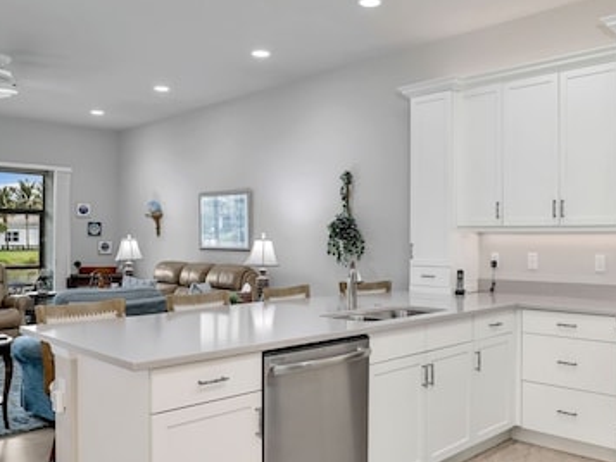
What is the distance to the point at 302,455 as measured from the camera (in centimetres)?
257

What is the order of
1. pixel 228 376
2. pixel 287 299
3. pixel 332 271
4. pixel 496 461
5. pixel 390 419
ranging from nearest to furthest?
1. pixel 228 376
2. pixel 390 419
3. pixel 496 461
4. pixel 287 299
5. pixel 332 271

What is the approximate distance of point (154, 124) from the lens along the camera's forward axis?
8.86 m

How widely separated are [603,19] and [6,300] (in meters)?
6.80

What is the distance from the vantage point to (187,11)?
4.49 meters

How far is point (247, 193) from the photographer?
705 cm

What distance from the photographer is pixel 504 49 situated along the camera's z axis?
4.56 metres

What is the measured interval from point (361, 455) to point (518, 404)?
1.47 m

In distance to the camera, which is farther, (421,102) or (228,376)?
(421,102)

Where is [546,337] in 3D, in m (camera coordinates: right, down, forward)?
(1.51, 0.67, 3.67)

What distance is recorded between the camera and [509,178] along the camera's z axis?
13.6 ft

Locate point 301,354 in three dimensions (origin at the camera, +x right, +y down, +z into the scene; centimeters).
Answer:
(-2, 53, 255)

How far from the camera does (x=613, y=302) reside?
12.3 feet

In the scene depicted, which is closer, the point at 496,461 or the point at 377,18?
the point at 496,461

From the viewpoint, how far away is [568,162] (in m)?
3.83

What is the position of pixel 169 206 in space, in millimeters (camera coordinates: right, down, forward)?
(-1926, -351, 8538)

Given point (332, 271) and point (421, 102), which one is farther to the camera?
point (332, 271)

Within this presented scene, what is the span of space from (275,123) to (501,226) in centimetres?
326

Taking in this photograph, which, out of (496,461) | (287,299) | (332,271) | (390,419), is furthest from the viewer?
(332,271)

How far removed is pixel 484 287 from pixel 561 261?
0.65m

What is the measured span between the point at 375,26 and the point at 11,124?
20.1 feet

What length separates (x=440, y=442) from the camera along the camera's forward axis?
3.26 m

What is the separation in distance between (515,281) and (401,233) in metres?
1.16
